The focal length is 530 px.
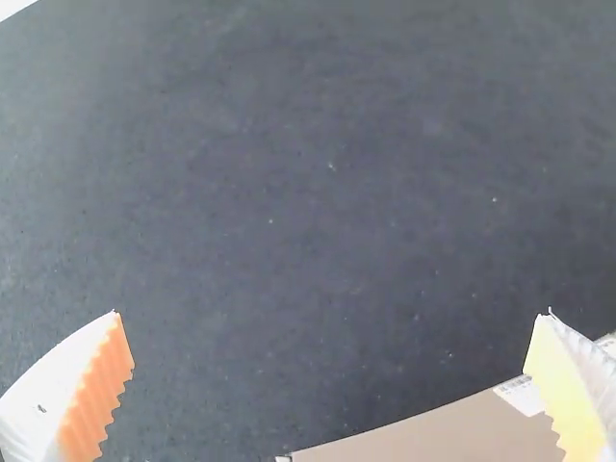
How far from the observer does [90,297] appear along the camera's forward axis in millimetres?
347

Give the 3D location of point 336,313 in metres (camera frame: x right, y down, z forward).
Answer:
(0.003, 0.046, 0.335)

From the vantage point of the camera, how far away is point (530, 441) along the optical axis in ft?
0.690

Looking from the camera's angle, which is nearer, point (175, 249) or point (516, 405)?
point (516, 405)

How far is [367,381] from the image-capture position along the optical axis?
1.028 feet

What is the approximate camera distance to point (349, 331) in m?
0.329

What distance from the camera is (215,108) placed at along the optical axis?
0.420 m

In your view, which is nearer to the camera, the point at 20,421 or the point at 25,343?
the point at 20,421

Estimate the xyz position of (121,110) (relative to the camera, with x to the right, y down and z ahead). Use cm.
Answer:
(-18.8, -11.7, 42.9)

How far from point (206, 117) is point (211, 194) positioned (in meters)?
0.077

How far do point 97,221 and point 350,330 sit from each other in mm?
211

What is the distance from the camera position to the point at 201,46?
45.9cm

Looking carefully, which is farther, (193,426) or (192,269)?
(192,269)

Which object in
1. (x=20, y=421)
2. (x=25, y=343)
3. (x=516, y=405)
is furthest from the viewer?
(x=25, y=343)

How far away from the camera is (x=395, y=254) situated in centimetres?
35.1

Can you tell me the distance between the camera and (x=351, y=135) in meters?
0.398

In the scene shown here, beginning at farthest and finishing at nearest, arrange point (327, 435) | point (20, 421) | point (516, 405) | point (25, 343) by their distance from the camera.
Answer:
1. point (25, 343)
2. point (327, 435)
3. point (516, 405)
4. point (20, 421)

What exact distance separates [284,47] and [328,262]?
216 mm

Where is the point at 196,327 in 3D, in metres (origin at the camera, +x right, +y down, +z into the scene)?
(-0.088, 0.057, 0.334)

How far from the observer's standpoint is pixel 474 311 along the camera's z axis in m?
0.330

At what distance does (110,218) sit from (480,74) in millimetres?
327

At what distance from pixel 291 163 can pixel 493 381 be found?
8.32 inches
